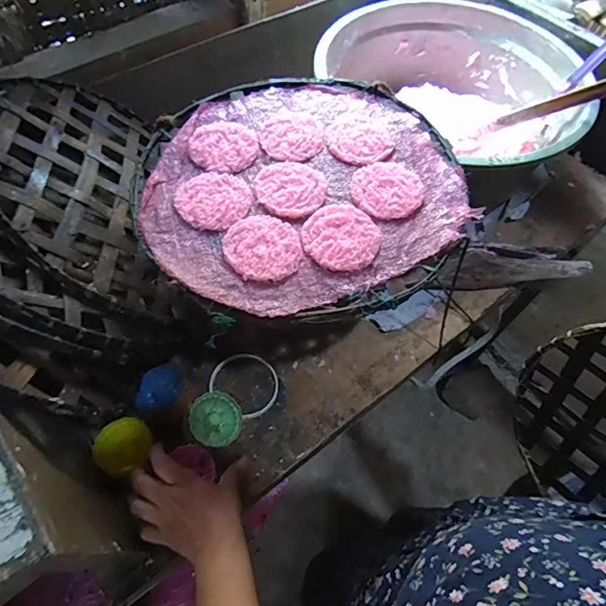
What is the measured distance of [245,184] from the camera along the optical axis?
0.473 metres

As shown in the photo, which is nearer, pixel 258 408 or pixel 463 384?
pixel 258 408

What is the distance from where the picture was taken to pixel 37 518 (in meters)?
0.284

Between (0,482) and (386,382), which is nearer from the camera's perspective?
(0,482)

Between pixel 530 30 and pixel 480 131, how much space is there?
21.6 cm

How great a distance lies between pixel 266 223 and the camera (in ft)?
1.455

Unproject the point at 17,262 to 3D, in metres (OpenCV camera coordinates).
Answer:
(-0.269, -0.039, 0.406)

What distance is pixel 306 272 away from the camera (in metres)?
0.422

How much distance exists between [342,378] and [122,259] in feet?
1.053

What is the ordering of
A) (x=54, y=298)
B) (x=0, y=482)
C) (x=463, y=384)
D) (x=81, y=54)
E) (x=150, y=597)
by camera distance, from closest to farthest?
(x=0, y=482), (x=54, y=298), (x=81, y=54), (x=150, y=597), (x=463, y=384)

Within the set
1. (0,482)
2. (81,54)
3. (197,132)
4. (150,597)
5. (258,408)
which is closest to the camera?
(0,482)

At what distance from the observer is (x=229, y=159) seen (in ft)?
1.607

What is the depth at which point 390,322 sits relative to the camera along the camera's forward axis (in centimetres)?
62.4

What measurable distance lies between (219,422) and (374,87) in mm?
459

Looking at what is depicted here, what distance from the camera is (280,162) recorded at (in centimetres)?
49.4

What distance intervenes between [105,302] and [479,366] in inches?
46.49

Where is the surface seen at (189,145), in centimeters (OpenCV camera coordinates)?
(-13.2, -18.3, 50.1)

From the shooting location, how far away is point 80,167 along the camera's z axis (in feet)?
1.655

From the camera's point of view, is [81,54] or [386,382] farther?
[81,54]

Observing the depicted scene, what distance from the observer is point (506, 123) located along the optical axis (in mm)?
650

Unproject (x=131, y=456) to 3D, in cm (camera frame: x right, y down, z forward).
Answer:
(-19.6, 17.6, 49.2)

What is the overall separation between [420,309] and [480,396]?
81.3cm

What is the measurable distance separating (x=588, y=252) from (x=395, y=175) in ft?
2.288
